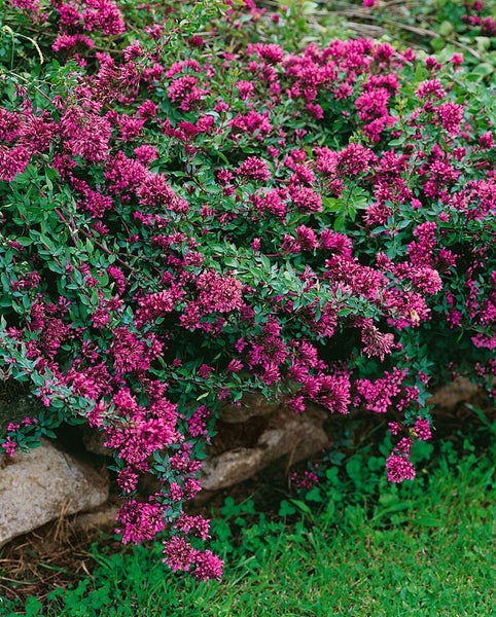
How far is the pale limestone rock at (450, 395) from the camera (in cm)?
374.0
